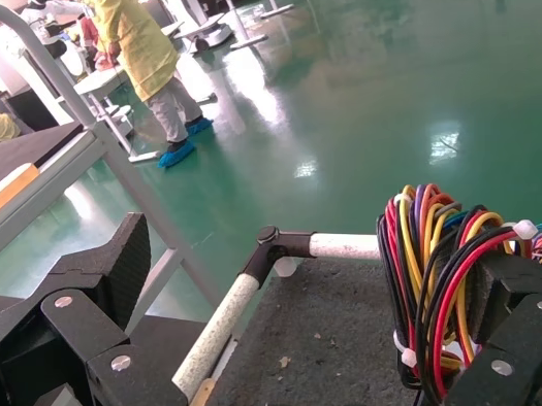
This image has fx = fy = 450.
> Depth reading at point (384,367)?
0.449 m
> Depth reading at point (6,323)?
0.099 m
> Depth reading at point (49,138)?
0.838 m
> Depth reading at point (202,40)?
5.598 m
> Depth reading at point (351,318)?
0.508 m
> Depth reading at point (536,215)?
1.725 m
